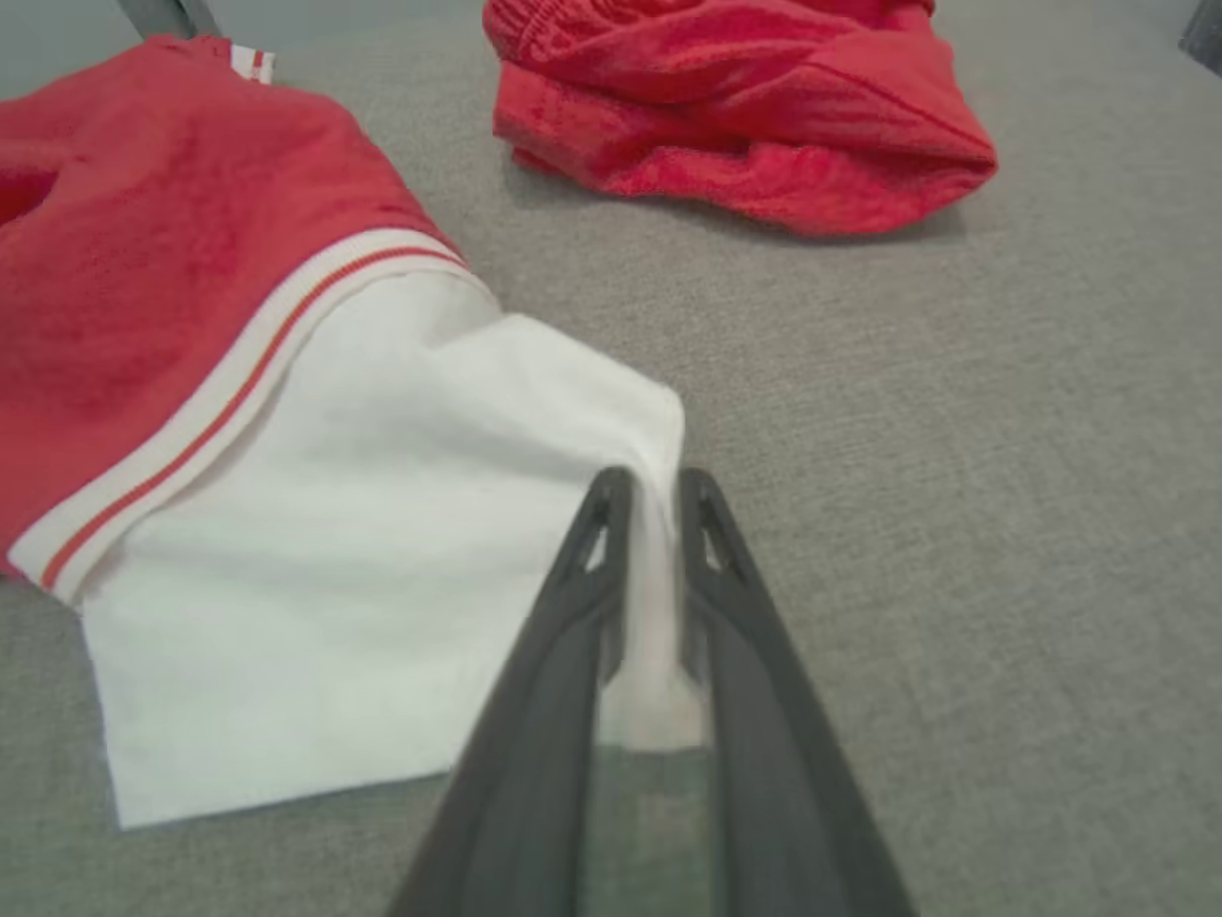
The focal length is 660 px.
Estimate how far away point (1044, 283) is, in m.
0.175
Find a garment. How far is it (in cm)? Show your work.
Pixel: (750, 93)
Edge pixels: (495, 105), (967, 105)
Size in the image = 967 - 495 = 472 px
Actual size ≈ 12.5 cm
Depth = focal length × actual size / size in the image = 660 × 12.5 / 472 = 17.5 cm
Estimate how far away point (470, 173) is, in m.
0.213
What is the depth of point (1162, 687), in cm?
12.1
